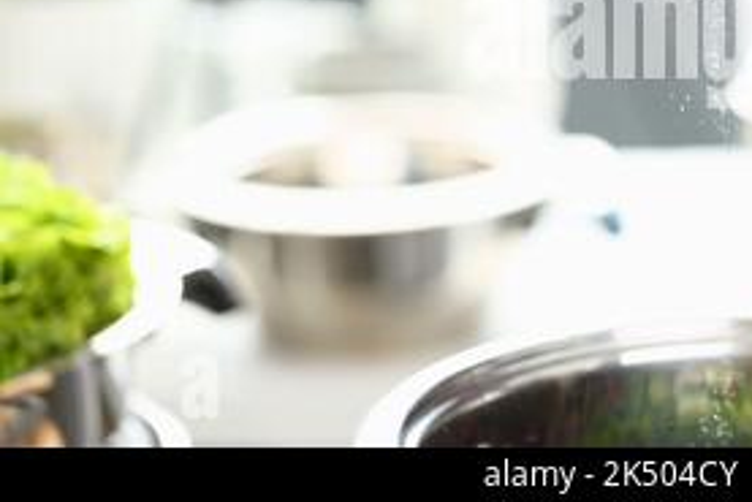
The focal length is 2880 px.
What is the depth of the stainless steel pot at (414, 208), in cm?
156.0
